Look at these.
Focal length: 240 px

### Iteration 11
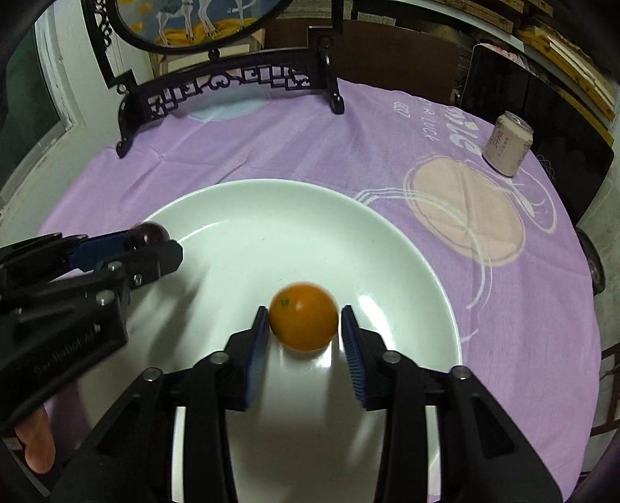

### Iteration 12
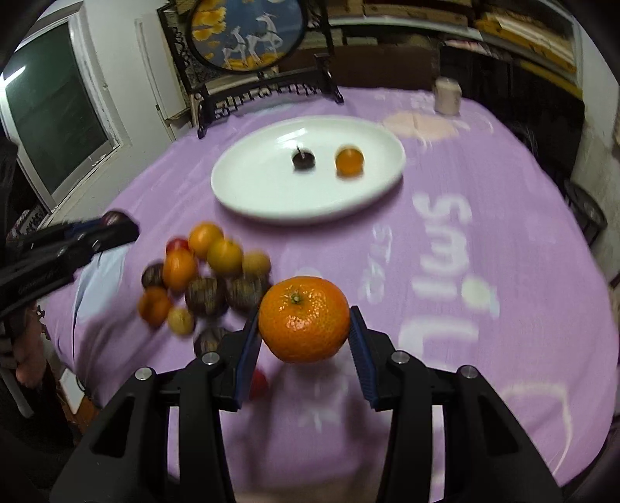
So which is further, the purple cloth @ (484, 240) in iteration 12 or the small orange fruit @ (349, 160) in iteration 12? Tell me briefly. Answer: Probably the small orange fruit.
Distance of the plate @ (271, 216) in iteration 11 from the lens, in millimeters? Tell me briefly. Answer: Looks like 180 millimeters.
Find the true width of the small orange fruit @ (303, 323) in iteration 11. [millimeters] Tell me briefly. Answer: Looks like 32 millimeters.
